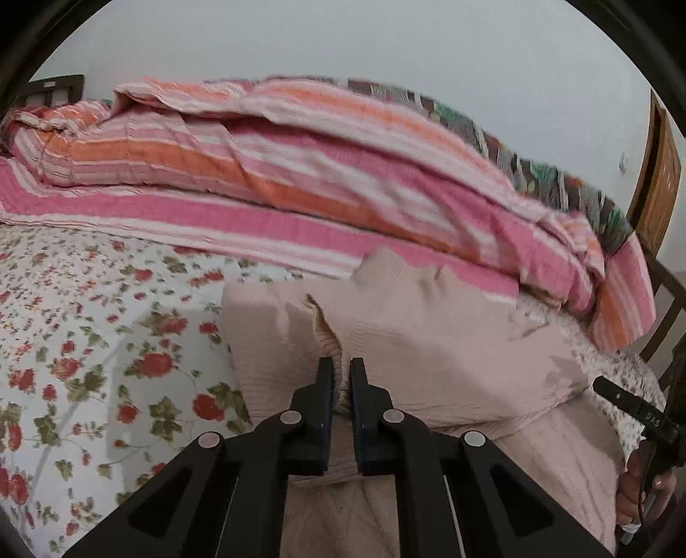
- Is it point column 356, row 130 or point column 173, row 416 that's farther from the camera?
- Point column 356, row 130
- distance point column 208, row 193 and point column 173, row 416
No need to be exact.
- About 322 millimeters
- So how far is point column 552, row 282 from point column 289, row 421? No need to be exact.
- About 547 millimeters
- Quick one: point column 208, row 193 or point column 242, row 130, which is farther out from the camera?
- Point column 208, row 193
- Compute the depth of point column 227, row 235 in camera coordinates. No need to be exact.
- About 283 millimeters
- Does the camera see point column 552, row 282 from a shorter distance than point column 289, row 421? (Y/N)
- N
